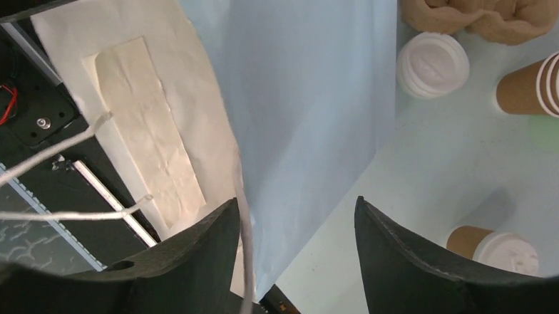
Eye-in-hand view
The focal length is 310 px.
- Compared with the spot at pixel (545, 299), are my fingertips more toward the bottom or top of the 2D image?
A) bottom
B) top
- B
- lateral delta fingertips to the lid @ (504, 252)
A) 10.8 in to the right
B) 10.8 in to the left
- A
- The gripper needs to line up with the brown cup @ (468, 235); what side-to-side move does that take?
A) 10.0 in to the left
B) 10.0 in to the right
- B
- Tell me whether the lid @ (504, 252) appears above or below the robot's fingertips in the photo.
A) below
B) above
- A
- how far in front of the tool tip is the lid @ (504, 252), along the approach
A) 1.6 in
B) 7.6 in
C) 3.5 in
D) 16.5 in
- C
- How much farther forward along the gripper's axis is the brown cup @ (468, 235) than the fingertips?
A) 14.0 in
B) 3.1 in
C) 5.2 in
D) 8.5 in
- C
